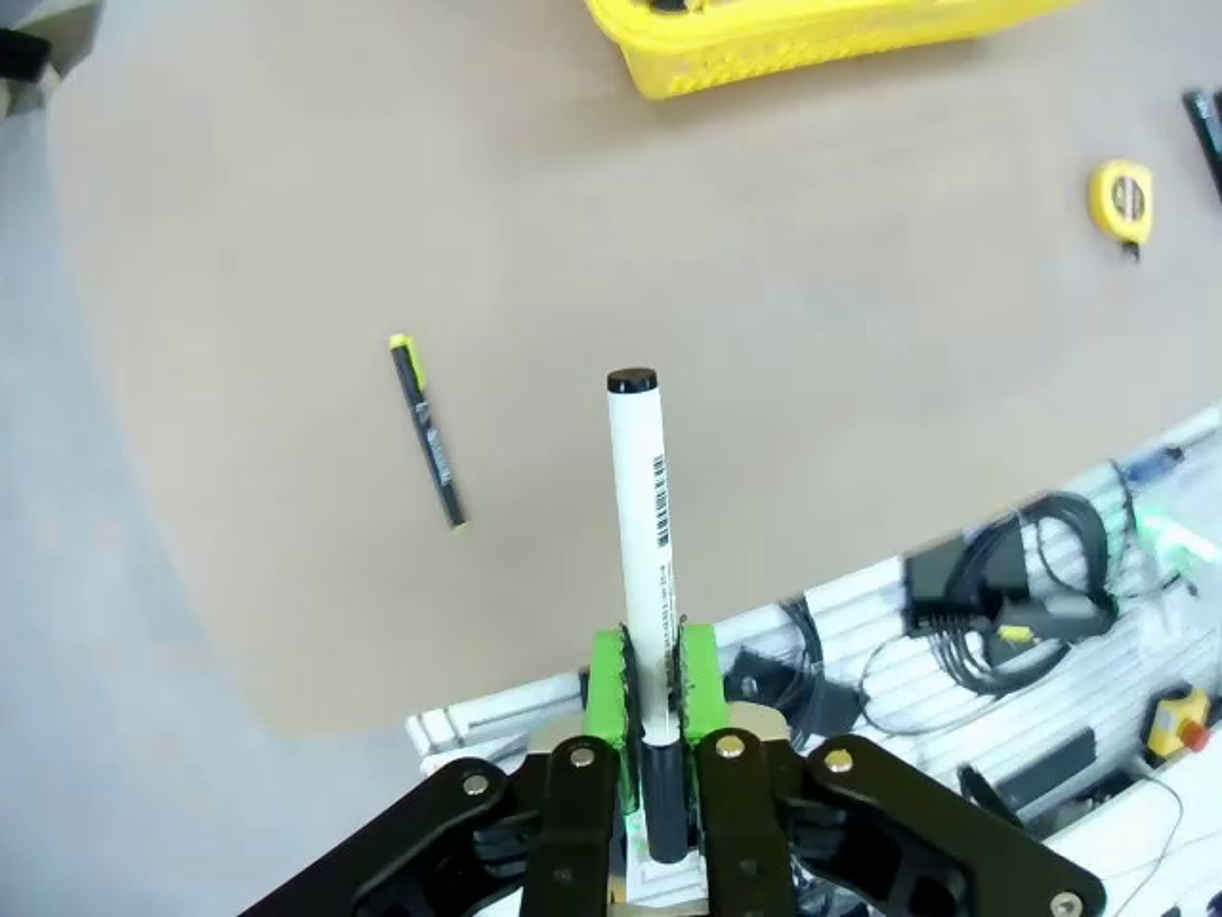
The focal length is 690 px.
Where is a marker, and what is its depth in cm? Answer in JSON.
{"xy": [401, 344], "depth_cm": 42.6}
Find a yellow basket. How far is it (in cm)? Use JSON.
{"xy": [718, 42], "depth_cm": 22.5}
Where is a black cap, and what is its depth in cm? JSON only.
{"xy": [642, 383], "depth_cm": 11.9}
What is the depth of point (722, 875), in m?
0.075
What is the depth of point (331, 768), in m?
1.387
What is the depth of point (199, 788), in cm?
139.1
